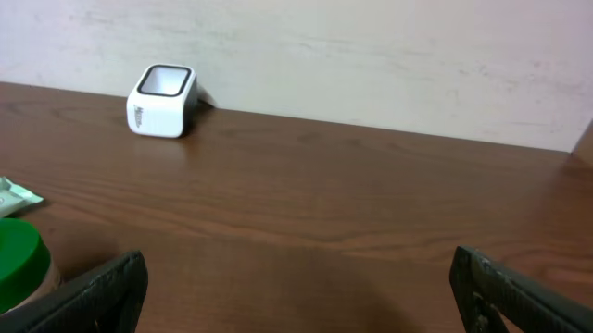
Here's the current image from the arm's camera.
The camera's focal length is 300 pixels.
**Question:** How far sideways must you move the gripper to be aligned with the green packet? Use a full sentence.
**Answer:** The TCP must translate sideways to align with the green packet, by 0.291 m to the left.

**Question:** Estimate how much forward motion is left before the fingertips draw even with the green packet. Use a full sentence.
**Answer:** The approach-axis offset between the TCP and the green packet is 0.195 m.

